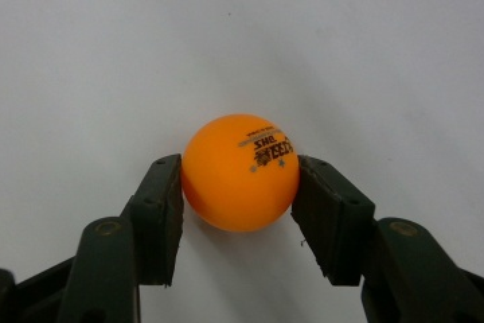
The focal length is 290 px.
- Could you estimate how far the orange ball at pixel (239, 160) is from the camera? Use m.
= 0.071
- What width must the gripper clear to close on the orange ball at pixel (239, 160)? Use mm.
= 32
